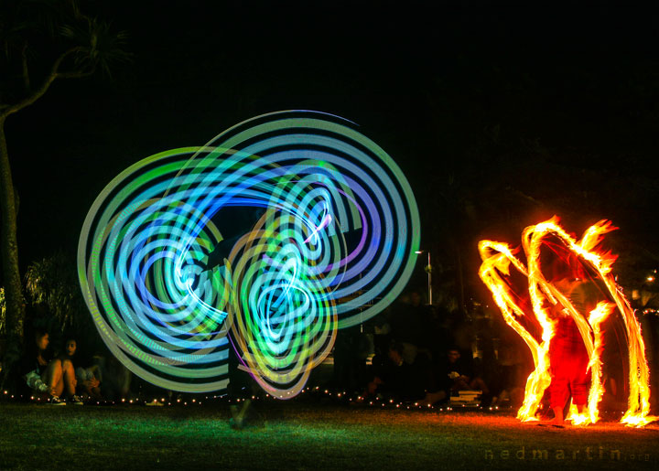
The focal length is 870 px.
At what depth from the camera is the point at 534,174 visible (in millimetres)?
16125

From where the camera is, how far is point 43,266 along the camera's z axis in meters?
19.5

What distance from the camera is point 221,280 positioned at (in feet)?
37.9

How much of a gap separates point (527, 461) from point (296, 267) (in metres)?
6.55

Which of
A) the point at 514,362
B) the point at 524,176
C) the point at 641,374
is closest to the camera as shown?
the point at 641,374

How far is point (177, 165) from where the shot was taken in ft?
48.8

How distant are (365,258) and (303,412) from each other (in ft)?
14.8

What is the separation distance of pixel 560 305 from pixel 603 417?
1822 millimetres

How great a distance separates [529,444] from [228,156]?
779 cm

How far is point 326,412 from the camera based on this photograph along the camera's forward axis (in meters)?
12.5

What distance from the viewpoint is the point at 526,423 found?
36.0 ft

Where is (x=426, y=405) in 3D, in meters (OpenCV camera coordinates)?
(1.49, 2.61, 13.33)

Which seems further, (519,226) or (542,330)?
(519,226)

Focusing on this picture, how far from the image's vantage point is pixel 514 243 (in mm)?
17047

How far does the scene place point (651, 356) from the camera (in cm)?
1166

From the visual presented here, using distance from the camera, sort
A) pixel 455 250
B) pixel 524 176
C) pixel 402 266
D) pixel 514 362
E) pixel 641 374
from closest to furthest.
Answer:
pixel 641 374 → pixel 514 362 → pixel 524 176 → pixel 455 250 → pixel 402 266

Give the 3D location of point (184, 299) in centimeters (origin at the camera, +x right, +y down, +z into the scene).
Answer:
(-247, 109, 1480)

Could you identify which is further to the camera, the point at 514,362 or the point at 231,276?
the point at 514,362

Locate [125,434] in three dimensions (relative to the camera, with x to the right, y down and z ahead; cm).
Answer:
(-223, 218, 952)

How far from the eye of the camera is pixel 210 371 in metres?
14.3

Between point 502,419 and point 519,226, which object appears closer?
point 502,419

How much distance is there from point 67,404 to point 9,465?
586 centimetres

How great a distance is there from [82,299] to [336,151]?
5.88m
